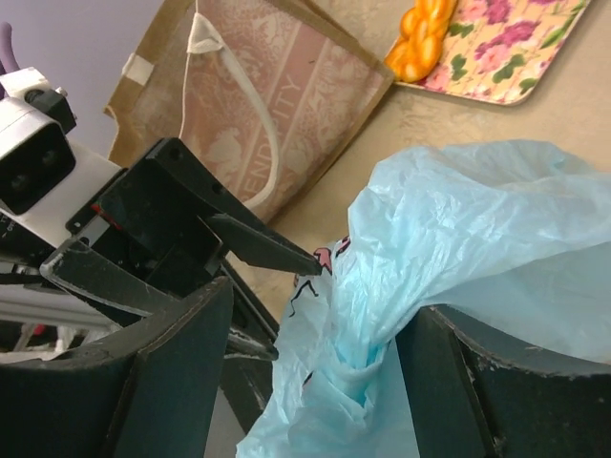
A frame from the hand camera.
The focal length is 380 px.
Q1. At which pixel can you see any bag, and how far away, in centimetres?
A1. [383, 325], 12 cm

Q2. distance from camera to the point at [550, 131]? (Unit: centimetres)
A2. 36

